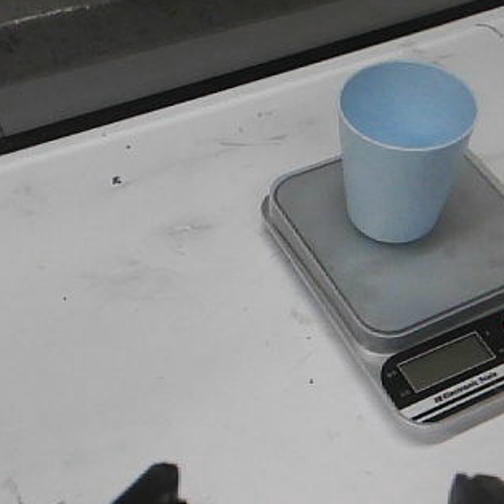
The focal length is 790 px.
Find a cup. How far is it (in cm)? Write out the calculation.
Pixel: (406, 113)
Endpoints: (407, 61), (407, 241)
Size in the image = 241 - 61 = 180 px
Actual size ≈ 10.0 cm
Distance = focal length × actual size / size in the image = 790 × 10.0 / 180 = 43.9 cm
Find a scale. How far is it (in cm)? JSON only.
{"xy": [464, 321], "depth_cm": 46.3}
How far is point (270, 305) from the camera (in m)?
0.493
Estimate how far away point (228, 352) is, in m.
0.470
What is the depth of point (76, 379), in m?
0.456
